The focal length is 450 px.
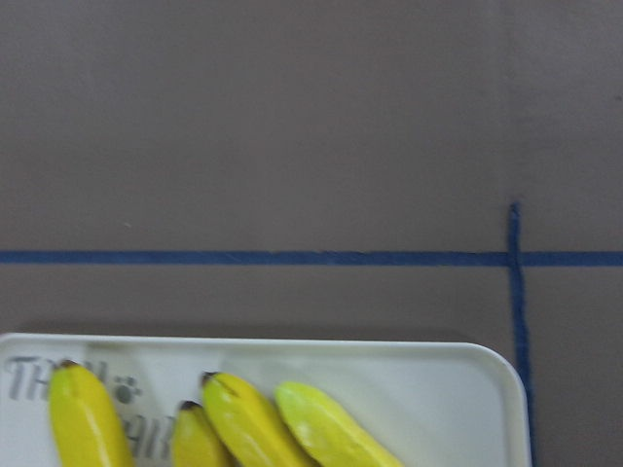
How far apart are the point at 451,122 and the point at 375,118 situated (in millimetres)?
52

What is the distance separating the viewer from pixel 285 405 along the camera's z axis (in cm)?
25.9

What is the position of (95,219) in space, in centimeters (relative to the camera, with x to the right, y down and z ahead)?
(-15.3, -1.2, 32.1)

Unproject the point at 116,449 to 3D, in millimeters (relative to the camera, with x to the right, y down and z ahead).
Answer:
(-114, 124, 263)

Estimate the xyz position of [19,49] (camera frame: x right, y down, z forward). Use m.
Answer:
(-0.221, -0.141, 0.340)

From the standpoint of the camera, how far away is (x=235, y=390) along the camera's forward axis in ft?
0.860

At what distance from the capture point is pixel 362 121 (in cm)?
31.4

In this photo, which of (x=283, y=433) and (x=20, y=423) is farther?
(x=20, y=423)

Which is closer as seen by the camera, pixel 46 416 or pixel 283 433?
pixel 283 433

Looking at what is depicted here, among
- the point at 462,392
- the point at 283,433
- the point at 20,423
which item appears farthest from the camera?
the point at 20,423

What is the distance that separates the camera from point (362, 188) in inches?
12.17

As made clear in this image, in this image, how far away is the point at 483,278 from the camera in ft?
0.972

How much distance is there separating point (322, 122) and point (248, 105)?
5.4cm

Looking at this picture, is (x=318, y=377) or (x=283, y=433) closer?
(x=283, y=433)

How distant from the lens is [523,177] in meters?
0.302

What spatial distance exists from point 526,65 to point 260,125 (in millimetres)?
187

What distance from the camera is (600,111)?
0.992 feet

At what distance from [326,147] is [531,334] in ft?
0.599

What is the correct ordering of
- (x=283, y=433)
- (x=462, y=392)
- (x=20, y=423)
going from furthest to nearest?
(x=20, y=423), (x=462, y=392), (x=283, y=433)

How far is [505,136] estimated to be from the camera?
0.305 m

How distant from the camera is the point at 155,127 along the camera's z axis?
0.325 meters

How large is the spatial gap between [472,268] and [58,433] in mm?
272

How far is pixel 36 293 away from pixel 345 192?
0.228m
